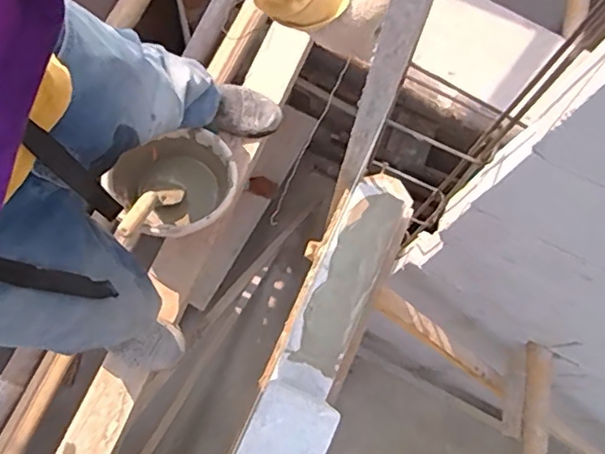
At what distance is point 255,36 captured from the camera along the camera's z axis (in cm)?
146.8

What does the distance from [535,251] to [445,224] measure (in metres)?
0.145

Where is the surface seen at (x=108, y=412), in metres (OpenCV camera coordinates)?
(-0.395, 0.376, 1.179)

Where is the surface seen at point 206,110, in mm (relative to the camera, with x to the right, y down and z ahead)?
(-186, -225, 1123)

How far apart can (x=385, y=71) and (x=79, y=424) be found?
0.973 m

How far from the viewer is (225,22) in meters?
1.465

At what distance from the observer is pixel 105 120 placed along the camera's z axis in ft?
2.158

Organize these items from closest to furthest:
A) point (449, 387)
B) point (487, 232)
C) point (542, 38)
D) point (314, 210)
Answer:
point (487, 232), point (542, 38), point (449, 387), point (314, 210)

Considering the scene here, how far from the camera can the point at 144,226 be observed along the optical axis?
1100mm

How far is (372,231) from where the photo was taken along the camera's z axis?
77.0 cm

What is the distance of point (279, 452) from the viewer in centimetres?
52.6

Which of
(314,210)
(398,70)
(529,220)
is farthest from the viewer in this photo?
(314,210)

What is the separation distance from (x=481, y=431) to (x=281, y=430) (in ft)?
8.061

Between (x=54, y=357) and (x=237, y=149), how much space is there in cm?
57.5

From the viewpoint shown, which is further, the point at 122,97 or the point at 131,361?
the point at 131,361

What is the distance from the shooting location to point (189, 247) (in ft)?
4.061

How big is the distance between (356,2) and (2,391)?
3.530ft

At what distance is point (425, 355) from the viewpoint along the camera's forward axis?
7.719 feet

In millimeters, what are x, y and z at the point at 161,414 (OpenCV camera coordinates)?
(-620, 823, 2544)

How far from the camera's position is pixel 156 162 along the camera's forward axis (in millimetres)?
1245

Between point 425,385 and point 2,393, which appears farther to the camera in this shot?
point 425,385

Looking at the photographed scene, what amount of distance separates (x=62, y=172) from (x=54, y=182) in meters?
0.053

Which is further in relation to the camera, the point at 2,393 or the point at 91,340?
the point at 2,393
